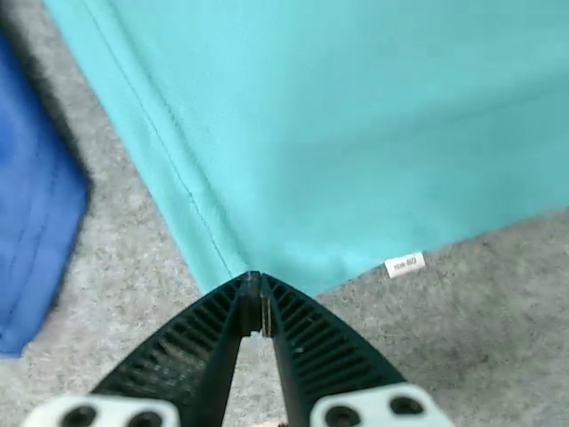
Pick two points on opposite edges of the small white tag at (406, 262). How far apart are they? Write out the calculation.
True size ≈ 1.5 cm
Edges: (386, 270), (423, 257)
Size in the image = √((423 - 386)² + (270 - 257)²) = 39 px
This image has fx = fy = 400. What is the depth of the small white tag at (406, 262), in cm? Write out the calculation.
Distance from the camera = focal length · true size / size in the image = 400 · 1.5 / 39 = 15.4 cm
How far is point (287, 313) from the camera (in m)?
0.104
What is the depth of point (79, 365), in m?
0.182
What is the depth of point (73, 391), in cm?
18.9
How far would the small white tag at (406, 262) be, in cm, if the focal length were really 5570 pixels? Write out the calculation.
Distance from the camera = focal length · true size / size in the image = 5570 · 1.5 / 39 = 214.2 cm
